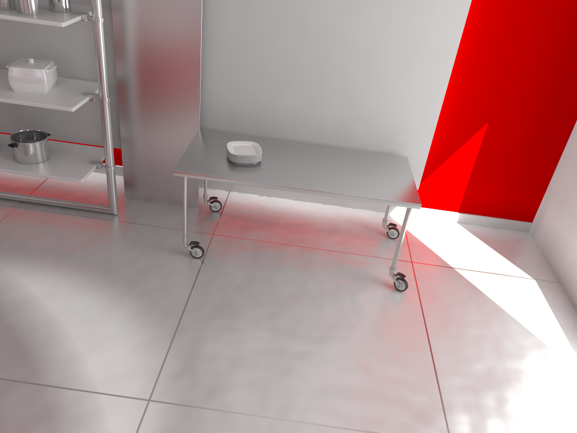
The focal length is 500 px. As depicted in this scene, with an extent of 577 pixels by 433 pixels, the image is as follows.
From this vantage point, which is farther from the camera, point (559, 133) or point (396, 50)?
point (559, 133)

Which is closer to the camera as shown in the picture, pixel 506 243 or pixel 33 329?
pixel 33 329

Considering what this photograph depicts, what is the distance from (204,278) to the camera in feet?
10.8

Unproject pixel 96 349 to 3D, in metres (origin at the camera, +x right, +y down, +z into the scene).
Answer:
(-1.04, 0.72, 2.70)

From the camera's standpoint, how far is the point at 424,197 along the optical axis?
423cm

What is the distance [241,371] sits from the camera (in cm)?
268

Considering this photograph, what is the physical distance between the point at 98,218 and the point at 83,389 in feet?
5.20

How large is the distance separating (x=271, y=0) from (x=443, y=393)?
102 inches

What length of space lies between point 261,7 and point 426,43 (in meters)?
1.12

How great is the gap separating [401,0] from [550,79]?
133 centimetres

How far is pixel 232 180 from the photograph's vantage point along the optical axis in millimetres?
3092

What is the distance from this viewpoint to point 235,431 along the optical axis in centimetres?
238

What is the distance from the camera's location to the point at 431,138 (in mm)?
3645

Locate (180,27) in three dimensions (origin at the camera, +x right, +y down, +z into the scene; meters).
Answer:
(-0.72, -1.25, 3.31)

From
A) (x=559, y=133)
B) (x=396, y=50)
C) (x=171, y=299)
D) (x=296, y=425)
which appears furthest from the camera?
(x=559, y=133)

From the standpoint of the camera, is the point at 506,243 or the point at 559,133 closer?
the point at 559,133

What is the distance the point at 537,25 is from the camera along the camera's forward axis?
347 centimetres

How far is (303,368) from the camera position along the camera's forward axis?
2.75 m

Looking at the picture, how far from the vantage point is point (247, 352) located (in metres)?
2.80

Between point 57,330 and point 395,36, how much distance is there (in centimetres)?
275

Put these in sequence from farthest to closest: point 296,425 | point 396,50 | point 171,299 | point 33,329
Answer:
point 396,50 → point 171,299 → point 33,329 → point 296,425

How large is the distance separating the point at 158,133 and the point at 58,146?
2.54ft

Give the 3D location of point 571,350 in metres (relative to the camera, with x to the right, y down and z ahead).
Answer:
(1.76, 0.83, 3.11)
